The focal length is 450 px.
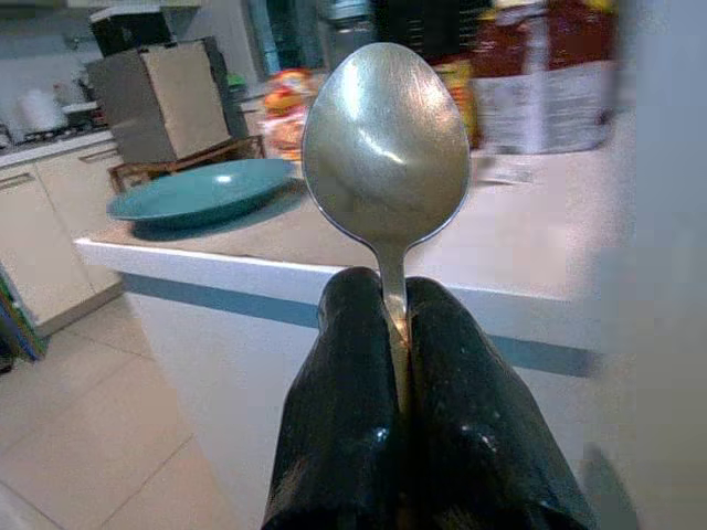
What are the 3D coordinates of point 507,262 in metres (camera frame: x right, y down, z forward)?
(0.101, 0.002, 0.293)

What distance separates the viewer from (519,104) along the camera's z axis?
0.477 m

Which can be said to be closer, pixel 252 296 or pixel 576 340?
pixel 576 340

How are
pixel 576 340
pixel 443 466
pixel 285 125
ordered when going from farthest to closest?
pixel 285 125 > pixel 576 340 > pixel 443 466

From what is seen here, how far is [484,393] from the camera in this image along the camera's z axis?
0.061 m

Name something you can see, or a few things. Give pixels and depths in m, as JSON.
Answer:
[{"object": "metal spoon", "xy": [387, 144], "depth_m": 0.116}]

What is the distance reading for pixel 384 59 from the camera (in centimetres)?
11.9

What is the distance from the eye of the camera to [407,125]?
117mm

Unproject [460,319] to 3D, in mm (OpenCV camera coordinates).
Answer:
(18, 10, 76)

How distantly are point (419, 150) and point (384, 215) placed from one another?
0.064ft

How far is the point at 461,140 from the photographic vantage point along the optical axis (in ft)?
0.385

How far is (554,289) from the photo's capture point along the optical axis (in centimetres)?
25.6

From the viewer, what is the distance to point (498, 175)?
447 mm

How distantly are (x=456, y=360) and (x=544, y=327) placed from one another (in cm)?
20.8

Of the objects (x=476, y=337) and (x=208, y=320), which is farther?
(x=208, y=320)

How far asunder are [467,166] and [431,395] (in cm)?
7.1

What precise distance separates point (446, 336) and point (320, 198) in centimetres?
5.7

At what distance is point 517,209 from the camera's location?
369 mm
